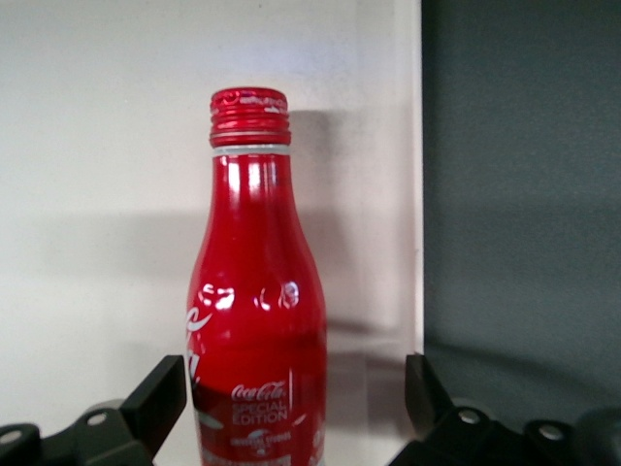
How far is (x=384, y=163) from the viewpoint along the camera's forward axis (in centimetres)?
16.0

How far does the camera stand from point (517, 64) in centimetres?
14.5

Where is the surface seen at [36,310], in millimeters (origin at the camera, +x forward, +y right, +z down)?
(210, -158, 44)

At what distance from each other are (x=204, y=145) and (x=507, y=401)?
0.179 m

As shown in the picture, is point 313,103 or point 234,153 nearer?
point 234,153

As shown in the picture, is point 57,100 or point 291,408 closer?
point 291,408

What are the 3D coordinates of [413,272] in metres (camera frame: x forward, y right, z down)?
(0.163, 0.043, 0.017)

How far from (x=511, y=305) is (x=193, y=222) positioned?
0.149 meters

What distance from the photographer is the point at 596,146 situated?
14.3cm

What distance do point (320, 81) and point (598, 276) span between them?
139mm

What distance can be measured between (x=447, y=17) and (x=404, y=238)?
91 mm

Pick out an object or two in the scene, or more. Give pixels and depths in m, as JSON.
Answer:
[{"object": "tray", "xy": [98, 146], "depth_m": 0.189}, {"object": "bottle", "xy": [254, 321], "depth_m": 0.121}]

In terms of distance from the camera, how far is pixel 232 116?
12.5 cm

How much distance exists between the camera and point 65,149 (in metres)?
0.193

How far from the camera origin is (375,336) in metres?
0.170

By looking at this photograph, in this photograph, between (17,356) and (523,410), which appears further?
(17,356)

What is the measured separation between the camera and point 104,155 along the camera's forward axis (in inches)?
7.42

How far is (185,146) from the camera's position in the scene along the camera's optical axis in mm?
178
